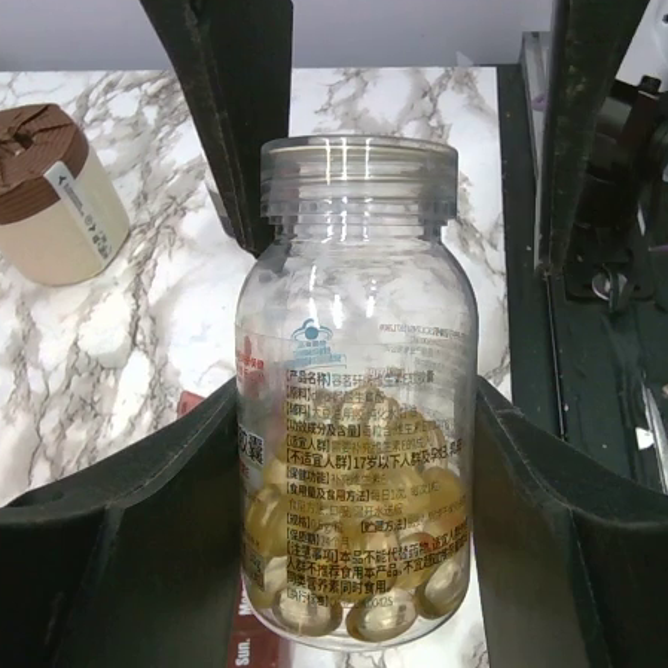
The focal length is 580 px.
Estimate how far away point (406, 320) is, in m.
0.104
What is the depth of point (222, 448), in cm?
11.2
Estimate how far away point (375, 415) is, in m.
0.102
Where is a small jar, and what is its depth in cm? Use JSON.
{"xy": [357, 317], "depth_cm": 10.2}
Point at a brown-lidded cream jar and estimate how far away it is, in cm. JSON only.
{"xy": [23, 176], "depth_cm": 43.5}
